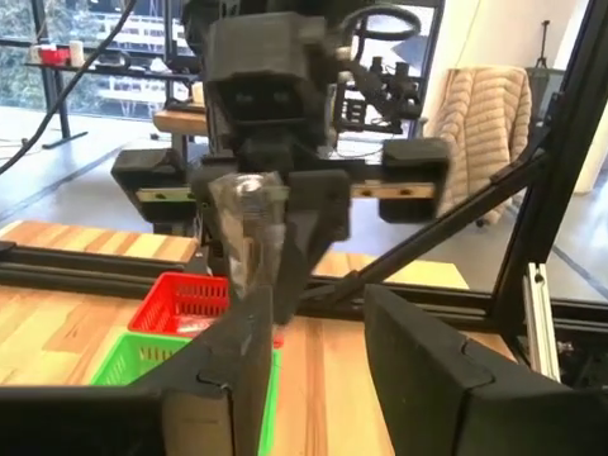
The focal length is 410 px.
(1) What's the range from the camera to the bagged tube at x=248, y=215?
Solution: 0.6 ft
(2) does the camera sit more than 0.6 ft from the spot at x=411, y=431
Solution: Nope
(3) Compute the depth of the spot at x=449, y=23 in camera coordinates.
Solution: 11.7 ft
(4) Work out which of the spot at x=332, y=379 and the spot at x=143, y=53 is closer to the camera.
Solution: The spot at x=332, y=379
